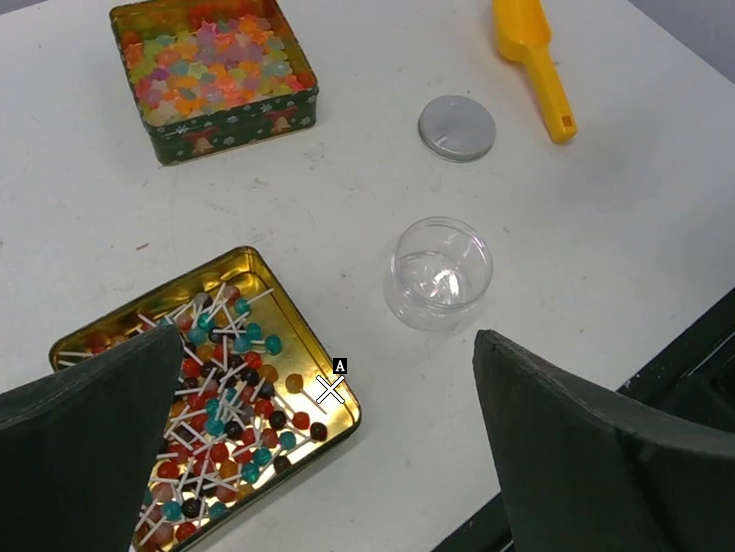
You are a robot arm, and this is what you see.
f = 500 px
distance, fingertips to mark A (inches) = 11
